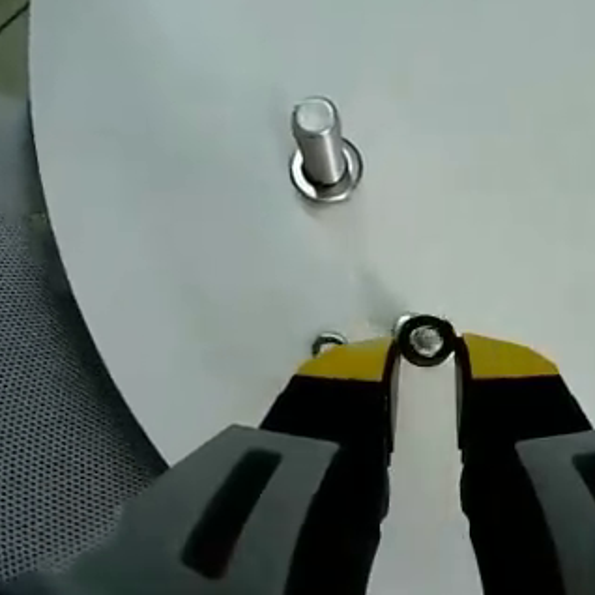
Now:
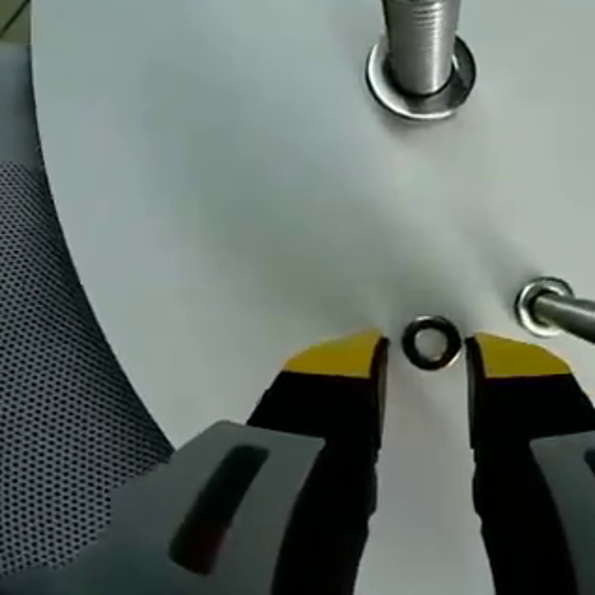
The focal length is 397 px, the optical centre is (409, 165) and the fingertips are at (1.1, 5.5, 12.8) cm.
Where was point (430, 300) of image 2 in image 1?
[339, 331]
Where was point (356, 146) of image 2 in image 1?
[283, 219]
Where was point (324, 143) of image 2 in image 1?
[261, 214]
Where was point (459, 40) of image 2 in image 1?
[353, 146]
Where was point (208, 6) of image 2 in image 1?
[180, 96]
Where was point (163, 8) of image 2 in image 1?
[145, 91]
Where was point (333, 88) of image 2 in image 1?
[268, 172]
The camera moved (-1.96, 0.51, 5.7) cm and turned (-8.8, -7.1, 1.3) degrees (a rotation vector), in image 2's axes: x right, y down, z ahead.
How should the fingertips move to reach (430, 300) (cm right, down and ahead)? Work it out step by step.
In image 1: (339, 331)
Lens distortion: too large to triangulate
Depth by eye ~ 12.9 cm
Right of the camera ~ 0.7 cm
Down from the camera ~ 4.6 cm
Offset = (right, down, depth) - fingertips = (0.7, 4.6, 12.9) - (1.1, 5.5, 12.8) = (-0.4, -0.9, 0.1) cm
Between the fingers? yes
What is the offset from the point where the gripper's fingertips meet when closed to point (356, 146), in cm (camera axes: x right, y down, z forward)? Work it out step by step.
In image 1: (283, 219)
Lens distortion: too large to triangulate
Depth by eye ~ 14.3 cm
Right of the camera = (x - centre x) * depth / focal length = (356 - 409) * 14.3 / 397 = -1.9 cm
Down from the camera = (y - centre y) * depth / focal length = (146 - 165) * 14.3 / 397 = -0.7 cm
Offset = (right, down, depth) - fingertips = (-1.9, -0.7, 14.3) - (1.1, 5.5, 12.8) = (-3.0, -6.2, 1.5) cm
Between the fingers? no
